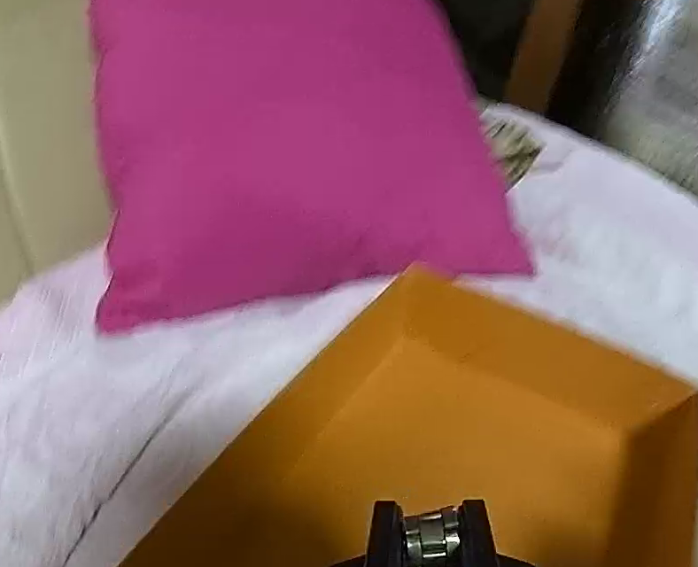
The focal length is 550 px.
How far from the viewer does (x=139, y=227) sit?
34.4 cm

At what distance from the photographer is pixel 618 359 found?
289 millimetres

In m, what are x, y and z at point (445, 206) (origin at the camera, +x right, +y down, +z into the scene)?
(0.079, -0.065, 0.449)

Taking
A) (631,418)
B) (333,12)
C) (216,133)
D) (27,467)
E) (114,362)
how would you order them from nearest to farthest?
(27,467) < (631,418) < (114,362) < (216,133) < (333,12)

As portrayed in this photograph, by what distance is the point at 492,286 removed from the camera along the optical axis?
478mm

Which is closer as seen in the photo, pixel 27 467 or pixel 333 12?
pixel 27 467

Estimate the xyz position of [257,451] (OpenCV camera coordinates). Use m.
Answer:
(-0.042, 0.074, 0.234)

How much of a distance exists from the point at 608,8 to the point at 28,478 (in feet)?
3.73

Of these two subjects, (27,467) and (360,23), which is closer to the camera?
(27,467)

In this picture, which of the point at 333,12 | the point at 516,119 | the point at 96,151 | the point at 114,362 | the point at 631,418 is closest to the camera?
the point at 631,418

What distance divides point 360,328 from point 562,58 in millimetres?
763

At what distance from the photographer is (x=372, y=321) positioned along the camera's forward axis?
12.14 inches

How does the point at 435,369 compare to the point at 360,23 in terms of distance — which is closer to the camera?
the point at 435,369

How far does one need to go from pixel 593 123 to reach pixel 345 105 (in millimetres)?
801

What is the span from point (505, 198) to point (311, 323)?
249mm

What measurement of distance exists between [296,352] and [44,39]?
0.34m

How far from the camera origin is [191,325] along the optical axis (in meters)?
0.36

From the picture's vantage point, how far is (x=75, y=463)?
0.26 metres

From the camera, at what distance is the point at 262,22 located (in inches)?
15.28

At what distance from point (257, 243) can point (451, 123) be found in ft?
0.73

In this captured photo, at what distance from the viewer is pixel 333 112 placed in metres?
0.40

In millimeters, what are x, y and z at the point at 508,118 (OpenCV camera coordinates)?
(216, -238, 721)

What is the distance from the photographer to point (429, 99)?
1.526 feet
